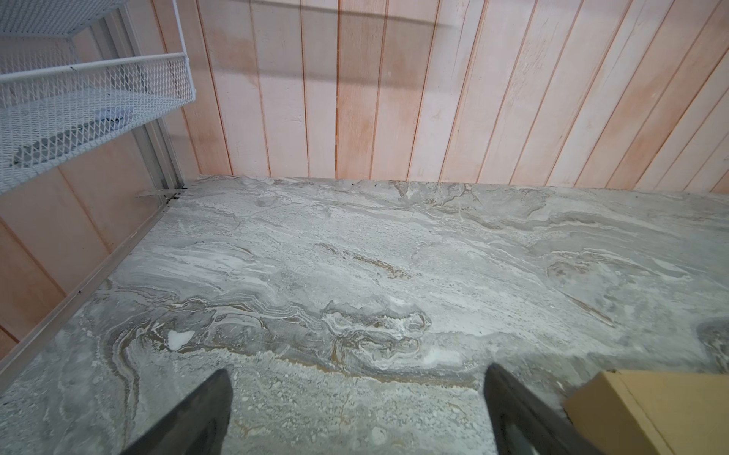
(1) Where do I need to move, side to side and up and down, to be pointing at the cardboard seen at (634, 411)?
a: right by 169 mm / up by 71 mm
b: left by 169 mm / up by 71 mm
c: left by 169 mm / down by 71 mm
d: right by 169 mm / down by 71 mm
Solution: d
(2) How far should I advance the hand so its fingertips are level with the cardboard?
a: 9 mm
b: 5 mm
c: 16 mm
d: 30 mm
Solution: d
